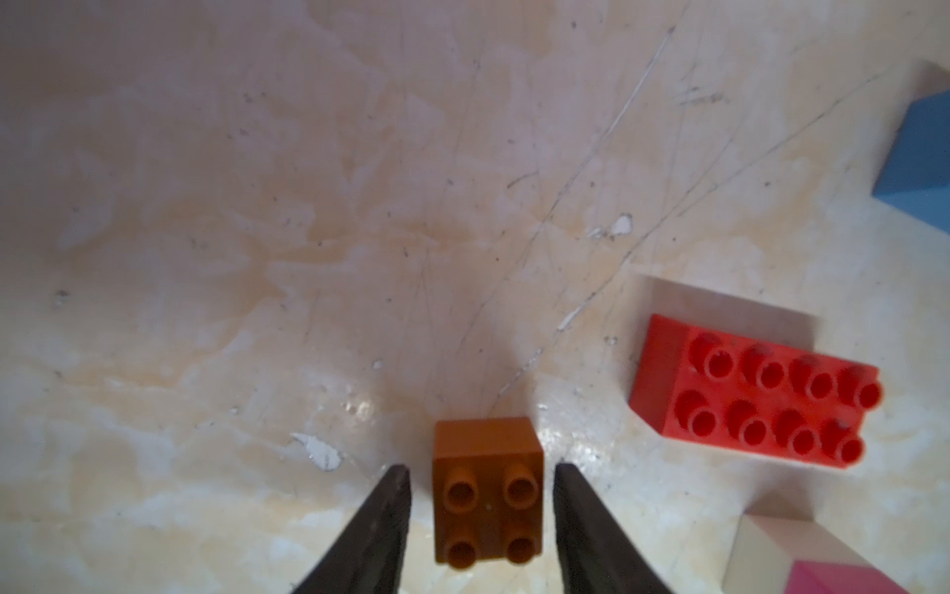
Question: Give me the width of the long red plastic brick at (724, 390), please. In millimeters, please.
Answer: 30 millimetres

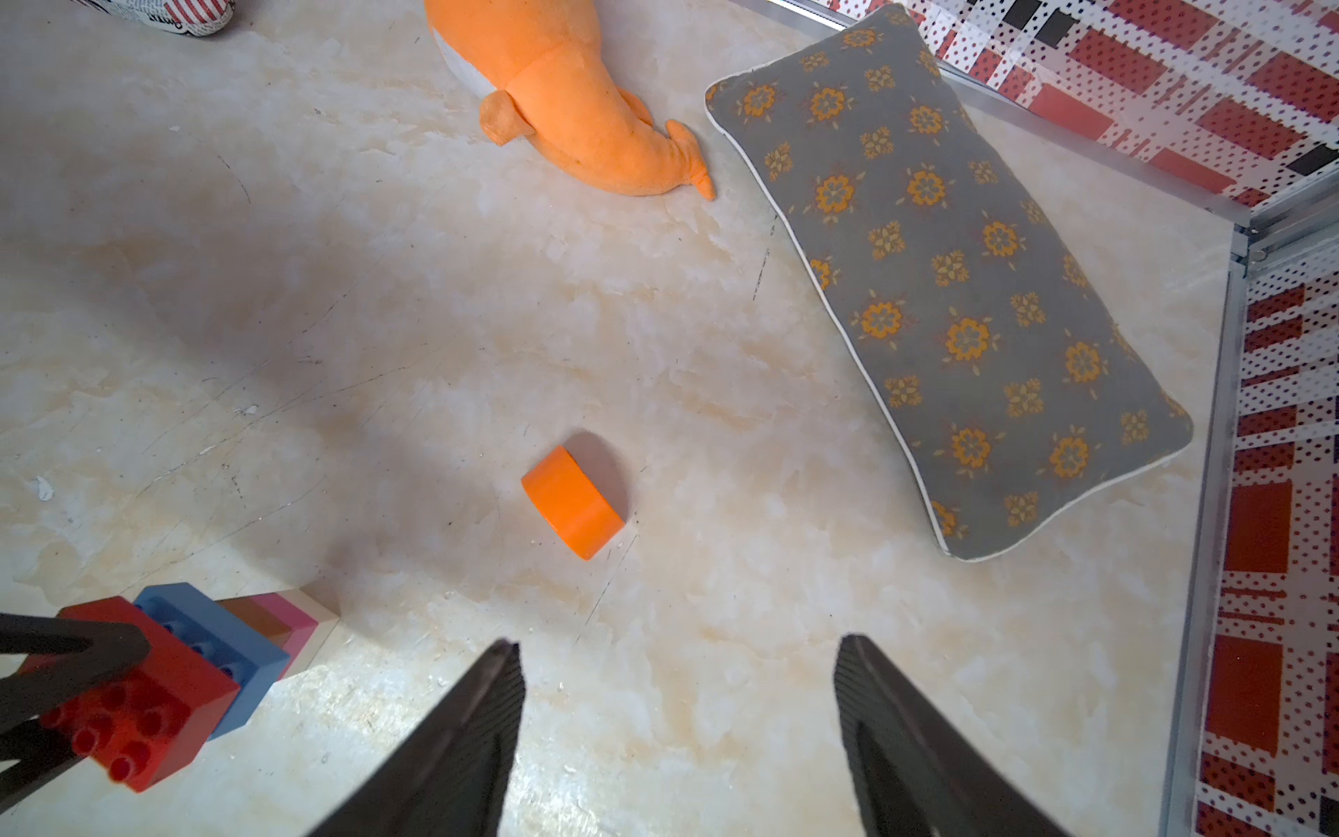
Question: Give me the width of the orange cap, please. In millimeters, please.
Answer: 31 millimetres

